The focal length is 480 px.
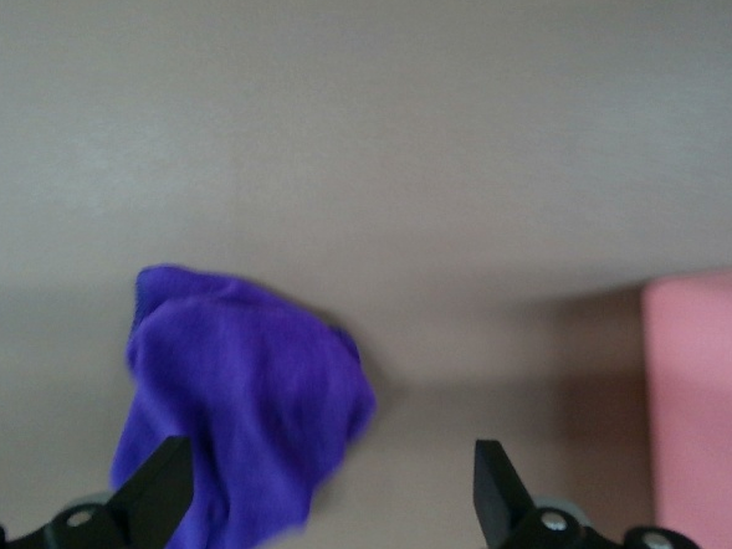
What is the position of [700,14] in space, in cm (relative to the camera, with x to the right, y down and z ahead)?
(17.4, -13.6, 24.7)

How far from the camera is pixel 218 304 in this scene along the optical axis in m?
0.24

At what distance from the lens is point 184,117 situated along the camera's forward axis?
261 mm

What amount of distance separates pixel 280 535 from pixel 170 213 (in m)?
0.20

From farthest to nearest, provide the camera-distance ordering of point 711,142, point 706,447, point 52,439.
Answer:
point 52,439 > point 711,142 > point 706,447

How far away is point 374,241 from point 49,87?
7.74 inches

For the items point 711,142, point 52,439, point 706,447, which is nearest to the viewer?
point 706,447

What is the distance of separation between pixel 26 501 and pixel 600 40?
16.58 inches

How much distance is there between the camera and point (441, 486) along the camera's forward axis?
28.2 cm

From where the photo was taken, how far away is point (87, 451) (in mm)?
285

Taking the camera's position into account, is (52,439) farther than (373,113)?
Yes

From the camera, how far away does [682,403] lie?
0.773 feet

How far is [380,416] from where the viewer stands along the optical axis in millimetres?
278

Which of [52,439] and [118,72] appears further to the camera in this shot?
[52,439]

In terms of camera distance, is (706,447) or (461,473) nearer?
(706,447)

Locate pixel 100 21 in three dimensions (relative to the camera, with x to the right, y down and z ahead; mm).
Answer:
(-143, -136, 256)

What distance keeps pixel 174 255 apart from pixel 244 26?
12.9 cm

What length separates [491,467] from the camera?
128 mm

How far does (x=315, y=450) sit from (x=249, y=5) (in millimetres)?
241

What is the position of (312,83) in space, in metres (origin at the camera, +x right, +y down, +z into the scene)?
(-0.029, -0.102, 0.257)

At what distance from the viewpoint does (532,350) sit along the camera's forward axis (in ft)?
0.89

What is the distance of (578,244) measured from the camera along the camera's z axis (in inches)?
10.35

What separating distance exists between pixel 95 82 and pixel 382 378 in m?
0.23
